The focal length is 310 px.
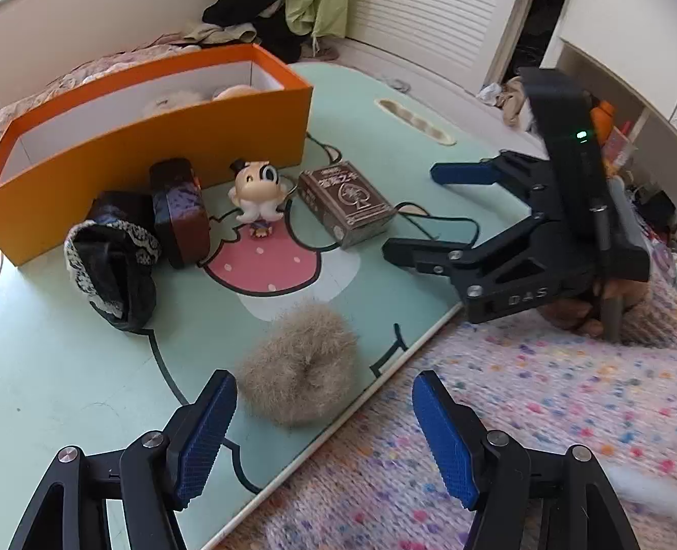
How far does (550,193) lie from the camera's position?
138mm

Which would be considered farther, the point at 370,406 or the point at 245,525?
the point at 370,406

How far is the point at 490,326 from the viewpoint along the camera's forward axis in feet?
0.545

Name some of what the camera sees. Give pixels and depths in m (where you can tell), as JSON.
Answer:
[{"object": "orange box", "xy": [146, 142], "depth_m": 0.140}, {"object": "dark pouch", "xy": [179, 210], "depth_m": 0.136}, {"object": "fluffy brown scrunchie", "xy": [296, 366], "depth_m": 0.126}, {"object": "speckled knitted rug", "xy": [545, 399], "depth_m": 0.124}, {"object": "mint cartoon table", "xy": [44, 361]}, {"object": "black lace scrunchie", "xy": [115, 269]}]

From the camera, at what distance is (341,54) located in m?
0.930

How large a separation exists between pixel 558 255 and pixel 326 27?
1.106 metres

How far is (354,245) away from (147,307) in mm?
122

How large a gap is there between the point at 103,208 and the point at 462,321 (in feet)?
0.685

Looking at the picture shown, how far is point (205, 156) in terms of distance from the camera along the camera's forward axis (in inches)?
6.97

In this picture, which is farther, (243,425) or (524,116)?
(524,116)

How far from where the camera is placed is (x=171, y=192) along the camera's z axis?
0.142 metres

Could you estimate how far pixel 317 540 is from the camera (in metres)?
0.095

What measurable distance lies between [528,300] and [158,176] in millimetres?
198

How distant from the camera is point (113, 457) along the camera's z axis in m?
0.058

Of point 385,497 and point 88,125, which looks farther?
point 88,125

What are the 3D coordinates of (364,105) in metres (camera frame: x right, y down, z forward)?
(0.029, -0.180, 0.297)

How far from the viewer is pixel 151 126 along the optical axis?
0.133m

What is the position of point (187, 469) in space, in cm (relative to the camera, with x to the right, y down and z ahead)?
(-3.7, 4.8, 6.0)
